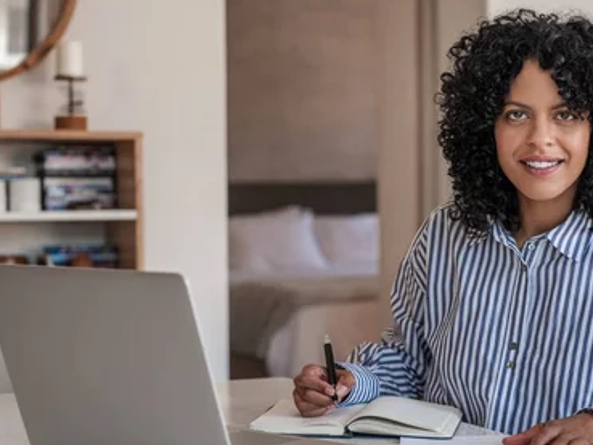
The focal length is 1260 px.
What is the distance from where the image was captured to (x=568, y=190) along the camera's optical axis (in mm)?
1732

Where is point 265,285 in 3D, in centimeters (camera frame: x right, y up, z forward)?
(-14, -29, 587)

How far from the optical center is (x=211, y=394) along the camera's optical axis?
3.91 feet

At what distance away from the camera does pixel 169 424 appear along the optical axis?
125 cm

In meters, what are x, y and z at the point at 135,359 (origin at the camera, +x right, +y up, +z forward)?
(-0.16, -0.14, 1.25)

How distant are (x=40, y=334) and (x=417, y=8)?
3333 mm

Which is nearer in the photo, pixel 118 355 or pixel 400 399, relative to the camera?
pixel 118 355

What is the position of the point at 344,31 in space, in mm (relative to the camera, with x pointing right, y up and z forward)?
(274, 1085, 7150)

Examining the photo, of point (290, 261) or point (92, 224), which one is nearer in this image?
point (92, 224)

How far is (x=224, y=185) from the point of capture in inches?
156

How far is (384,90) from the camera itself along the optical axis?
4.66m

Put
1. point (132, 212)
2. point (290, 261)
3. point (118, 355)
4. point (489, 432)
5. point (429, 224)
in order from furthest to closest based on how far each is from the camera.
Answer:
point (290, 261)
point (132, 212)
point (429, 224)
point (489, 432)
point (118, 355)

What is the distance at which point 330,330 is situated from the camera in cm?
536

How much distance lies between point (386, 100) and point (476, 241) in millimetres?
2916

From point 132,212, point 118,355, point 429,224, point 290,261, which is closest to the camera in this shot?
point 118,355

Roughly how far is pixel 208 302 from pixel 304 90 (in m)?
3.37

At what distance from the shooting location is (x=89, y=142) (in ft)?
12.3

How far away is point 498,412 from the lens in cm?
167

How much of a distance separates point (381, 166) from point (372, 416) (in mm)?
3207

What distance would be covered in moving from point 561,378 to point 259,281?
4.43 meters

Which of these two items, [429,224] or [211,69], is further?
[211,69]

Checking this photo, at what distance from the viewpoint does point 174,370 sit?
1214 millimetres

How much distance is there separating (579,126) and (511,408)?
0.39 metres
